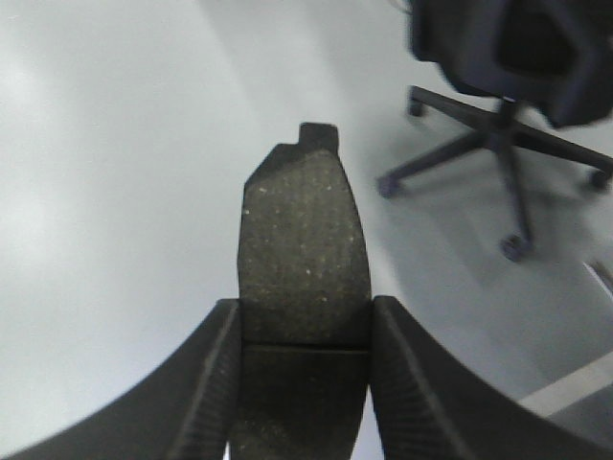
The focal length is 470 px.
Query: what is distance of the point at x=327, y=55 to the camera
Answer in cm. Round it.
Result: 176cm from the camera.
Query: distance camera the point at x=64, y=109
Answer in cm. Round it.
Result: Roughly 163cm from the viewpoint.
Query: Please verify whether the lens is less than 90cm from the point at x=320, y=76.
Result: No.
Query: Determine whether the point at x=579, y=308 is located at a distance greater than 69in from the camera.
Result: No.
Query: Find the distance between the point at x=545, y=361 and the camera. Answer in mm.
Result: 1077mm from the camera.
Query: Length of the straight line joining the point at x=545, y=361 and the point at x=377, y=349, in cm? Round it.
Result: They're about 114cm apart.
